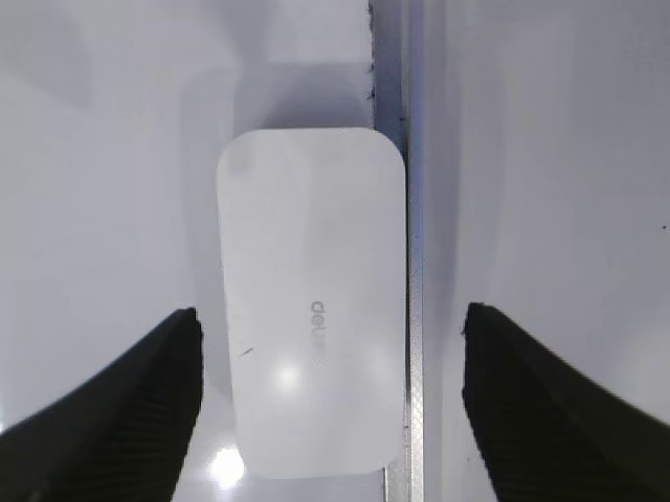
Query: Going 3 inches along the direction the fingers point: short of the eraser @ (312, 301) still? (yes/no)
Result: no
Query: Is the robot's tool lined up with the eraser @ (312, 301), allowing 1.5 inches of error? (yes/no)
Result: yes
